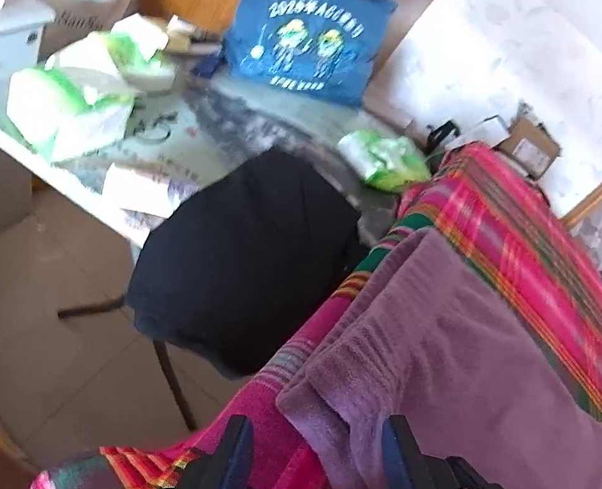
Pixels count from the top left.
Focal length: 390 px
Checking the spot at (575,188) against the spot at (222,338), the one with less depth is the spot at (222,338).
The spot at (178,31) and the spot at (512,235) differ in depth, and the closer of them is the spot at (512,235).
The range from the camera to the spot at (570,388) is 27 cm.
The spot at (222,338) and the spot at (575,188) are 152 cm apart.
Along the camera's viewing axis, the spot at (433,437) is 14 cm out.
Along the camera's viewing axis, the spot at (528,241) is 43 cm out.
